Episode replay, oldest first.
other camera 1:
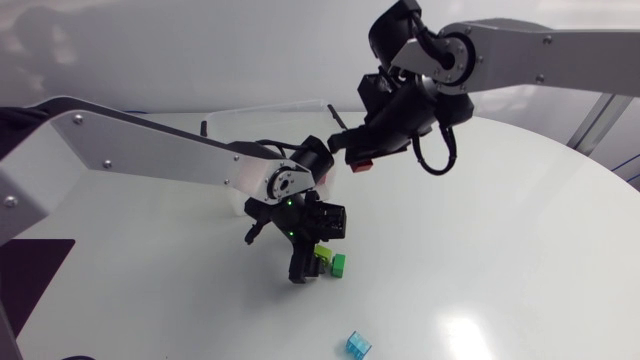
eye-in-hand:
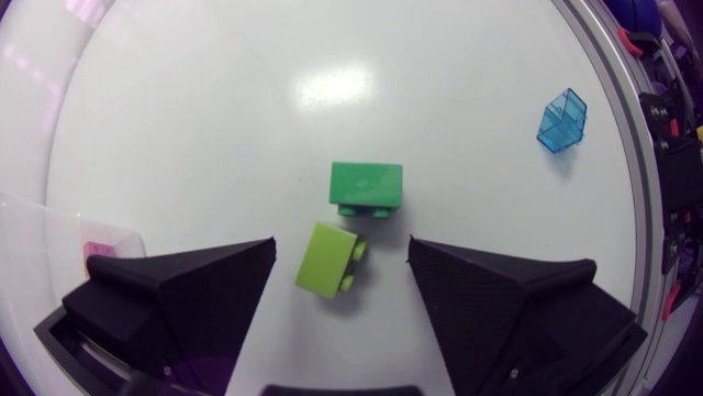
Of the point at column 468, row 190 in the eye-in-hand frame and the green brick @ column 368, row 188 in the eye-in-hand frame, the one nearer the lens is the green brick @ column 368, row 188 in the eye-in-hand frame.
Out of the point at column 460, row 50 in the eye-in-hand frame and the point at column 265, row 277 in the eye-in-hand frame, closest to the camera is the point at column 265, row 277 in the eye-in-hand frame.
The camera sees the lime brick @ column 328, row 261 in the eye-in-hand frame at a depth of 0.105 m.
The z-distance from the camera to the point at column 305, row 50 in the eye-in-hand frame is 0.160 m.
